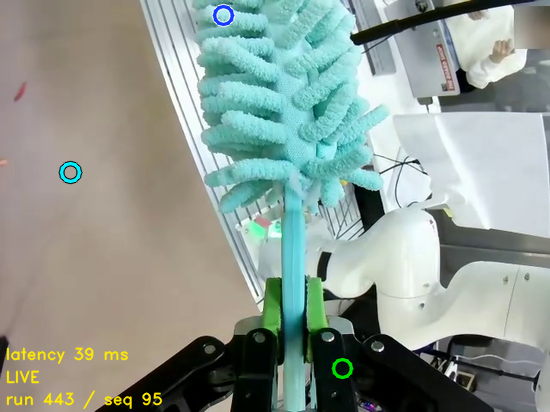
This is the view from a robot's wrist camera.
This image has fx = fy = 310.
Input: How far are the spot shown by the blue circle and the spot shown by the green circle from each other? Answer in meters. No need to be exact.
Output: 0.15 meters
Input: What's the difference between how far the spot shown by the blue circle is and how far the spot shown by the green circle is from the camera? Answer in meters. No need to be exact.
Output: 0.03 meters
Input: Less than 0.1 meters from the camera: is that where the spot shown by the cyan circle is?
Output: No
